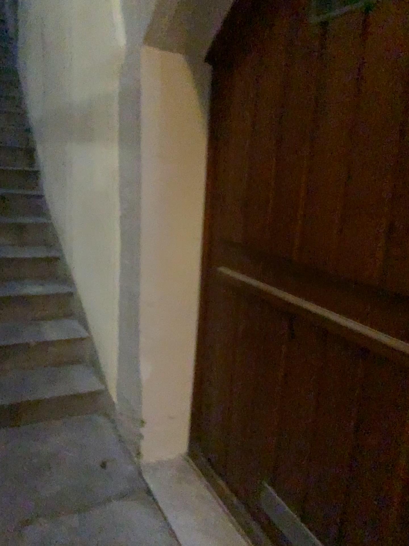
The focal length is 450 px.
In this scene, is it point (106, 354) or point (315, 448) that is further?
point (106, 354)

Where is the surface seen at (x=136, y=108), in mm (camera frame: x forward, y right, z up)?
(1738, -257, 604)

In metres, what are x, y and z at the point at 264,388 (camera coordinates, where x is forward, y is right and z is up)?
(1.49, 0.20, -0.40)

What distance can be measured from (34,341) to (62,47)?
5.79ft

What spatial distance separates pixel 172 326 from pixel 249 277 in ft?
1.60

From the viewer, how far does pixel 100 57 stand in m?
2.06

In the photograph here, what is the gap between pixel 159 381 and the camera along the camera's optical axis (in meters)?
1.92

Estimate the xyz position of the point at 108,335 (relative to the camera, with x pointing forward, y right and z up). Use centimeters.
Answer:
(227, -47, -34)

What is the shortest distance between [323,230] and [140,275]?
2.74 ft

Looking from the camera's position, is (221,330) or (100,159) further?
(100,159)

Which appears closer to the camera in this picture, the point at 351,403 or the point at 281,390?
the point at 351,403

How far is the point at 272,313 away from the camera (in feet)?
4.69

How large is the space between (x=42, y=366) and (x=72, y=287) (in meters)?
0.54

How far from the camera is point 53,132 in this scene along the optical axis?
10.2 ft

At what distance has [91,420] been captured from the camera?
228 cm

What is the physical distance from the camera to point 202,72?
1.72 meters

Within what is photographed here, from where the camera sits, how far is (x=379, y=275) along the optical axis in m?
1.07

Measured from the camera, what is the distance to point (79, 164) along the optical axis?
2.51 m

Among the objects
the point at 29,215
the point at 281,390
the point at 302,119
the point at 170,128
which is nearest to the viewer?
the point at 302,119

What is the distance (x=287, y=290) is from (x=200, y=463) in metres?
0.98

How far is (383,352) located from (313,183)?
0.48 m

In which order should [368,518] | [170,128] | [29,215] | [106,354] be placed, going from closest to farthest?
1. [368,518]
2. [170,128]
3. [106,354]
4. [29,215]

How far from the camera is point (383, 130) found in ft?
3.42
